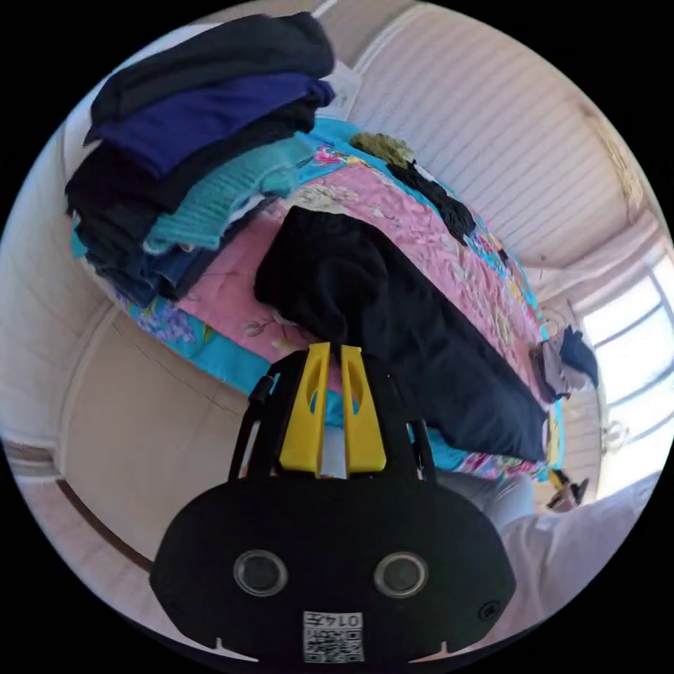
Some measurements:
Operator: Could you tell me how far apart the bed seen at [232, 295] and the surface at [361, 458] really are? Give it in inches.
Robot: 10.8 inches
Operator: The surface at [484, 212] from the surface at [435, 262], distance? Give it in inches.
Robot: 72.7 inches
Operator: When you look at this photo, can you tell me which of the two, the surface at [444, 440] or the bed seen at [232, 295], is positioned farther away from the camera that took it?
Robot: The surface at [444, 440]
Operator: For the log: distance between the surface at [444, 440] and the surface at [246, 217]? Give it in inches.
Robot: 22.6 inches
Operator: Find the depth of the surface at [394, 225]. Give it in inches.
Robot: 19.9 inches
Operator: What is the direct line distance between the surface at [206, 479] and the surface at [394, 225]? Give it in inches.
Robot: 44.7 inches
